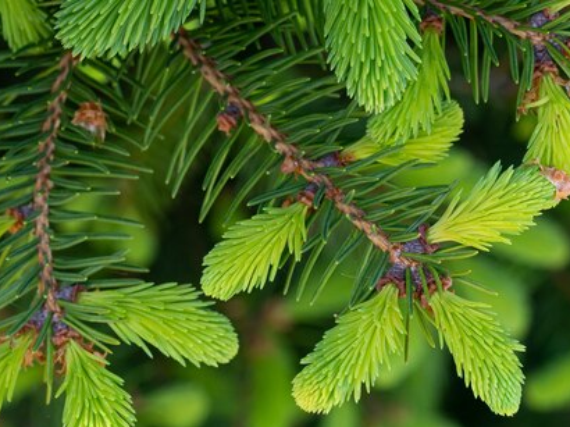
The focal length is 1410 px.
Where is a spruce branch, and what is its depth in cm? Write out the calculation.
Pixel: (47, 184)
Endpoints: (45, 306), (64, 53)
Apparent size = √((64 - 45)² + (306 - 53)²) = 254 px
True size ≈ 6.0 cm
Depth = focal length · true size / apparent size = 1410 · 6.0 / 254 = 33.3 cm
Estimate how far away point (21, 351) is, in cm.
31.6
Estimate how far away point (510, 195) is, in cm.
30.5
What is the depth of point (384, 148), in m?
0.32
